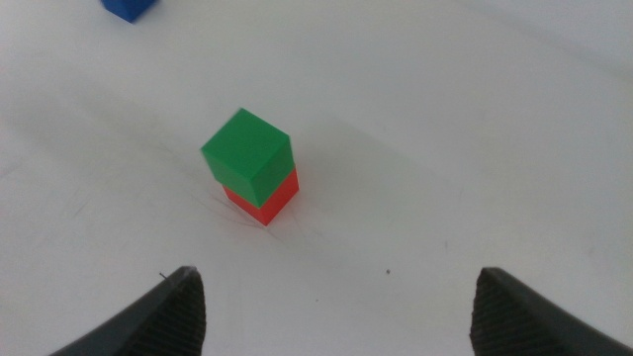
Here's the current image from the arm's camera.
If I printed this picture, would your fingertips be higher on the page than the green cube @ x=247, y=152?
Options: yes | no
no

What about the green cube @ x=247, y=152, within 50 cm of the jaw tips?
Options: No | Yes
Yes

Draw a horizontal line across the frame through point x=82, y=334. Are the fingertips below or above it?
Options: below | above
above

